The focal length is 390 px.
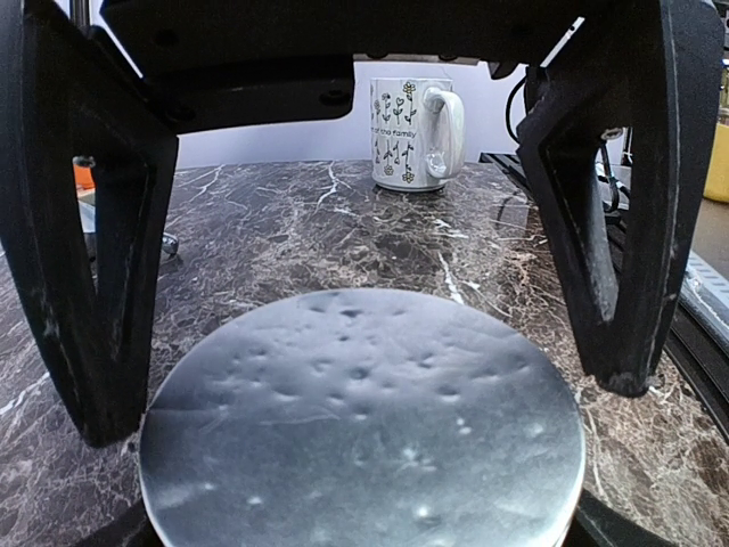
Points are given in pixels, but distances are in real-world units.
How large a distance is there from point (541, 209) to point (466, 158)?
1.891 feet

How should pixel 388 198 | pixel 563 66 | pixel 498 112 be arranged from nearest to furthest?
1. pixel 563 66
2. pixel 388 198
3. pixel 498 112

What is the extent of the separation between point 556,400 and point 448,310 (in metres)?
0.034

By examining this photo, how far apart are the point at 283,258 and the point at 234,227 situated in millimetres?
85

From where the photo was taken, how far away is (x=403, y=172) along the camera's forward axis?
390 millimetres

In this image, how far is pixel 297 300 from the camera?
94mm

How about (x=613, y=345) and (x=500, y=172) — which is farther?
(x=500, y=172)

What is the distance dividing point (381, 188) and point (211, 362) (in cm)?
36.6

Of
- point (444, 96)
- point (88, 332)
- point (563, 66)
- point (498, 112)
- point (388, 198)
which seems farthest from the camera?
point (498, 112)

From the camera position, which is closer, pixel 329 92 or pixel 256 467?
pixel 256 467

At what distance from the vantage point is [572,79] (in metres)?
0.072

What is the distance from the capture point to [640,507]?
9.5 cm

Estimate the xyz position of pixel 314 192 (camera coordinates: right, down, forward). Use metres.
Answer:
(-0.045, -0.089, 0.417)

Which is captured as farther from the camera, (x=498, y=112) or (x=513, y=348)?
(x=498, y=112)

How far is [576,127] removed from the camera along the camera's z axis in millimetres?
76

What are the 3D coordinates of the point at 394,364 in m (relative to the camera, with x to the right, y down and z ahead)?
(0.007, 0.017, 0.074)

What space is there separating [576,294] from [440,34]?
6.4 centimetres

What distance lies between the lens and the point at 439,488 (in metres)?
0.050

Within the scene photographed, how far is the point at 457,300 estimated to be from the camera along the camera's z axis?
0.722ft

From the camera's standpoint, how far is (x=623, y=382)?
2.37 inches

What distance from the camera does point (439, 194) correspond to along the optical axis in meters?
0.399

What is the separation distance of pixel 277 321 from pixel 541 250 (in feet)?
0.815

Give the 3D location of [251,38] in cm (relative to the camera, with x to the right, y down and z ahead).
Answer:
(-2.2, -5.0, 7.0)
